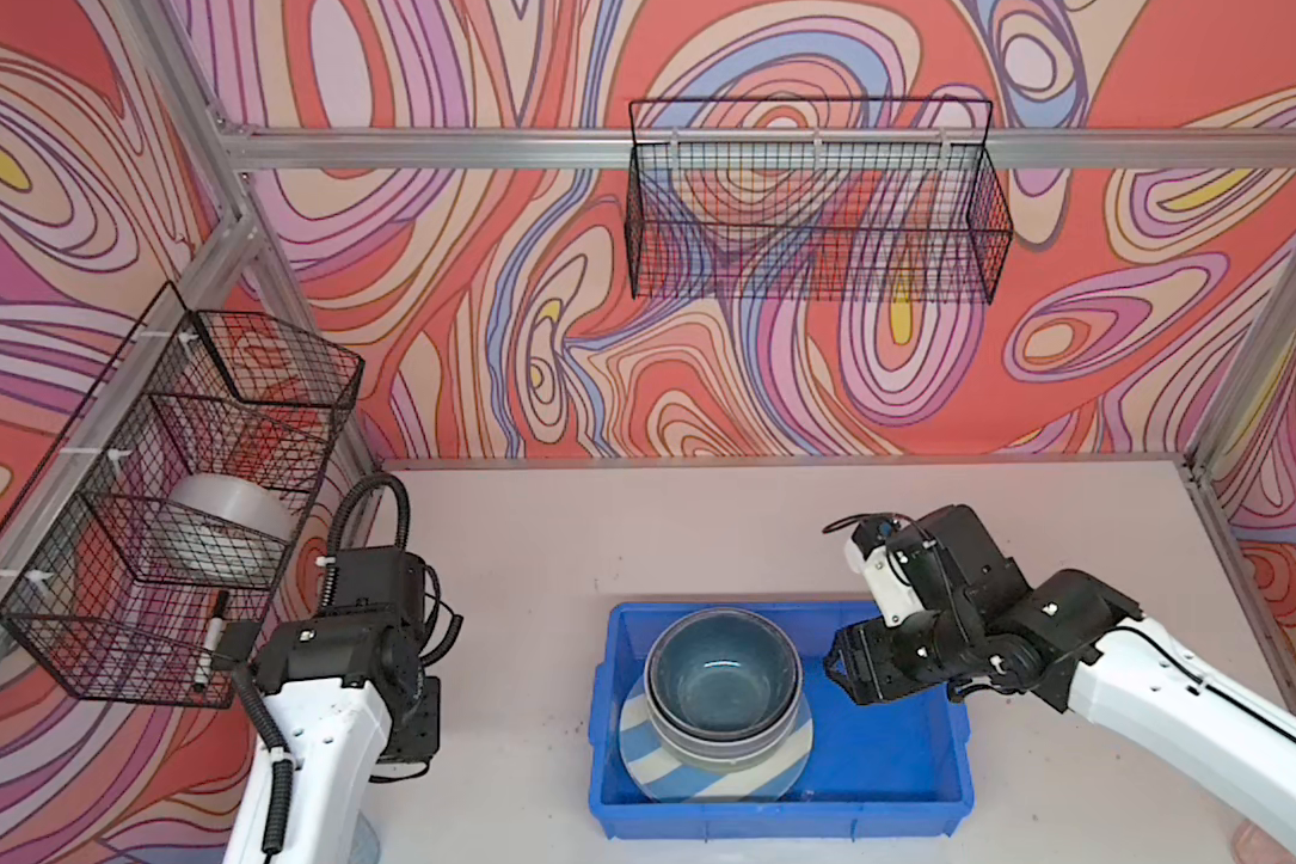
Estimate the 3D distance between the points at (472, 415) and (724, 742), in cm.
65.6
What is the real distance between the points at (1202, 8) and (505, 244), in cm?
76.8
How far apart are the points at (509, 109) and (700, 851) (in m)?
0.792
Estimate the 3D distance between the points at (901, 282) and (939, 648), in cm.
58.6
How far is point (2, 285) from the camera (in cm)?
64.7
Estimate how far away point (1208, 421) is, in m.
1.248
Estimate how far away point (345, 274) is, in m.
1.045
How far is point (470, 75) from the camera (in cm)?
89.3
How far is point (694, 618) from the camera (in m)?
0.882
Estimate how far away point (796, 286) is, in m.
1.097
